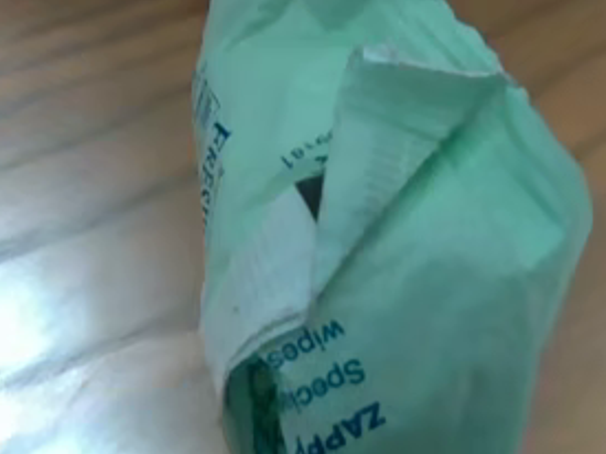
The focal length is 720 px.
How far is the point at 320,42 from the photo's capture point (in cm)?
7.5

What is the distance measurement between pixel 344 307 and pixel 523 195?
2.1 centimetres

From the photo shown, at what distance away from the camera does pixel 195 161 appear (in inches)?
6.11

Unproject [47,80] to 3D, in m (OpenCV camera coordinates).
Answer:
(-0.049, -0.028, 0.139)

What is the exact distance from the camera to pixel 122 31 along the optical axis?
0.458 feet

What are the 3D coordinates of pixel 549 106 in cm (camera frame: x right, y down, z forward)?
(6.4, -3.1, 18.0)

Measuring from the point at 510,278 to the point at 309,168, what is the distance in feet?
0.07

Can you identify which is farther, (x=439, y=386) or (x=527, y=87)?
(x=527, y=87)

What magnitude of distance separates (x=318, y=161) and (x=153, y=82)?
0.09m

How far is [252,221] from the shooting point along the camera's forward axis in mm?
71

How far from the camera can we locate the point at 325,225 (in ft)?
0.22

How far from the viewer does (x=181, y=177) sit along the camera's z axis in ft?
0.51

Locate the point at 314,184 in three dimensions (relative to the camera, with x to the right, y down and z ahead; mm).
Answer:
(1, -4, 68)

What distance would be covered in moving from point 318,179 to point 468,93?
17mm

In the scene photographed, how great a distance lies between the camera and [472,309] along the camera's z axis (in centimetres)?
6.6

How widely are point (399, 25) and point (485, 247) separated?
26 millimetres

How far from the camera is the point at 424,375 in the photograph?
0.07 metres

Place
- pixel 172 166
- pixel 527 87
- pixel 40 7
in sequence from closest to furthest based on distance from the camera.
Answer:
pixel 40 7 → pixel 172 166 → pixel 527 87

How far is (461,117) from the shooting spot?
68mm

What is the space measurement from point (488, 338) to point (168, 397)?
0.13 metres

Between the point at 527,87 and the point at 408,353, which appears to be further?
the point at 527,87

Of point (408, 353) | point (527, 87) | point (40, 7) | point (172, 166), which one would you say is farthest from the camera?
point (527, 87)
